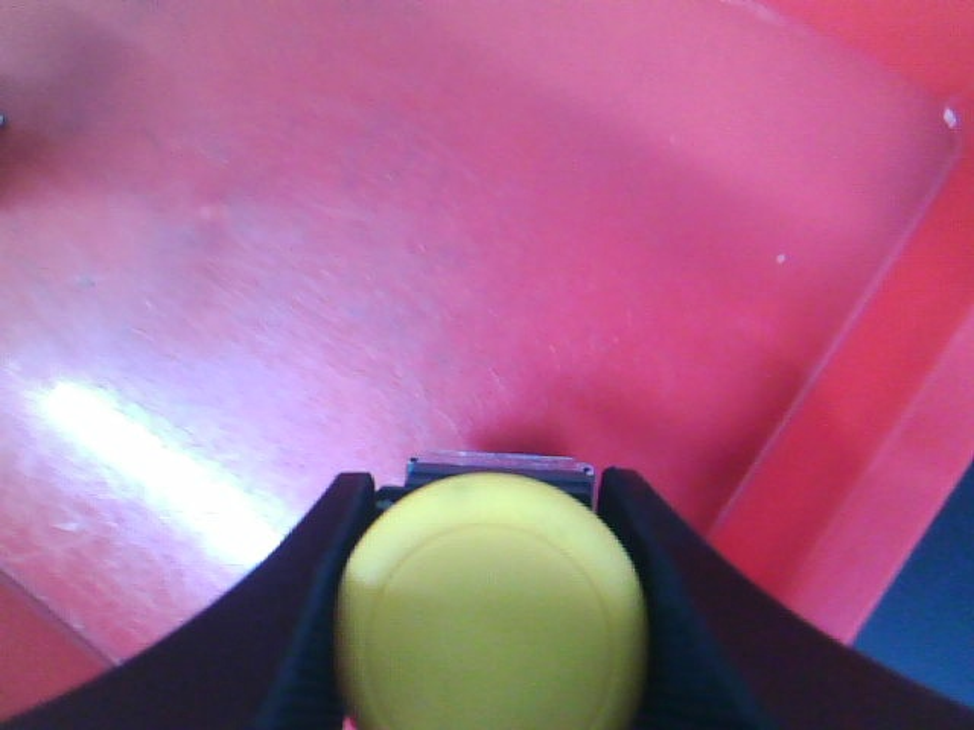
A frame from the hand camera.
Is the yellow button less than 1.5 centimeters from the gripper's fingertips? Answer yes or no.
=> no
